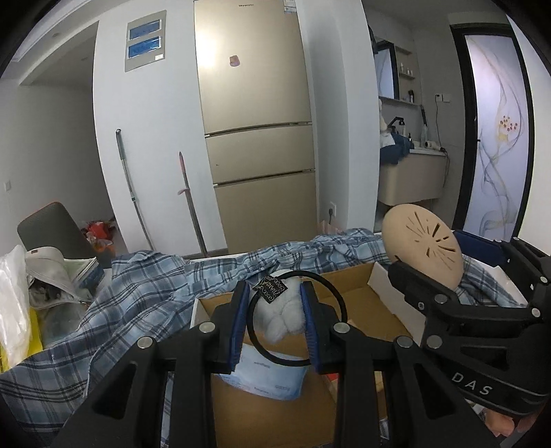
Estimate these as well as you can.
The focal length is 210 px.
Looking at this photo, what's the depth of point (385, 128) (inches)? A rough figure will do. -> Around 43in.
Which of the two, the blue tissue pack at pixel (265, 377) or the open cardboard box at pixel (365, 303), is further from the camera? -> Probably the open cardboard box.
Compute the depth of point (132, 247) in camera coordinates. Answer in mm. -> 1495mm.
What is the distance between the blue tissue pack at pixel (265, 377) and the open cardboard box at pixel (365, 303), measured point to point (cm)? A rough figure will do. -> Best guess: 16cm.
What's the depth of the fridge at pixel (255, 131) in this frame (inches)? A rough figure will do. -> Maybe 36in.
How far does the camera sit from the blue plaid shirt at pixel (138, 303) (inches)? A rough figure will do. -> Around 10in.
